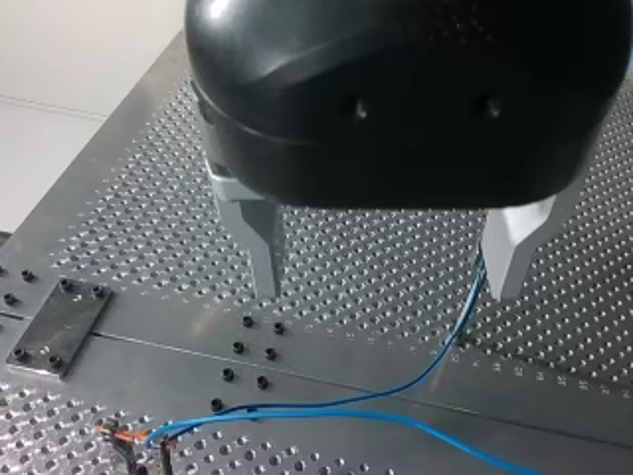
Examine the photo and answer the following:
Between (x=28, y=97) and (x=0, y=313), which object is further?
(x=28, y=97)

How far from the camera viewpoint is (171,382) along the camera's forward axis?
511 millimetres

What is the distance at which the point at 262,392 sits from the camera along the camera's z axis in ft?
1.678

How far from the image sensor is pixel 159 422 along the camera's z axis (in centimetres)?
48.5

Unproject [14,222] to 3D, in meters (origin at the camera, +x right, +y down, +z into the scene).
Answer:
(-0.783, -0.038, 1.605)

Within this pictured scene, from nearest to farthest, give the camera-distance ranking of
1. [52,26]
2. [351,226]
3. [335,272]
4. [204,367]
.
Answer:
[204,367], [335,272], [351,226], [52,26]

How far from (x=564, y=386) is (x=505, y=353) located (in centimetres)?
6.0

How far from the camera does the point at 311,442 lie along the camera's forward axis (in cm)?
48.2

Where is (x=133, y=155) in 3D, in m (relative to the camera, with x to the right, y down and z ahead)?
(-0.217, -0.097, 0.729)

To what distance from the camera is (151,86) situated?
2.759 feet

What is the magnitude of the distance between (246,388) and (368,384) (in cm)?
10.7

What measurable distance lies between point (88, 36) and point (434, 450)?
5.294 ft

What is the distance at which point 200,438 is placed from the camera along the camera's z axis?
0.477 m

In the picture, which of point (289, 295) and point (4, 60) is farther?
point (4, 60)

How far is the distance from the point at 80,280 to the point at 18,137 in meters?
1.466

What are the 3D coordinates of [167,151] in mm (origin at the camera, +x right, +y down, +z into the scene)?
(-181, -104, 741)

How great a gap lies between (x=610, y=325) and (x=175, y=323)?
43.1 centimetres

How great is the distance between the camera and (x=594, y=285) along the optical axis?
63.9 cm

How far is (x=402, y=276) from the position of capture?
0.624 meters

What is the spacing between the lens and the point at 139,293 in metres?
0.578

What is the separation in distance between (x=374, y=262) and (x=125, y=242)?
0.258m

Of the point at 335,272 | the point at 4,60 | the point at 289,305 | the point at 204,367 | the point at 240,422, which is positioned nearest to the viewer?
the point at 240,422

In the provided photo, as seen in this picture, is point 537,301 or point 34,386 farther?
point 537,301
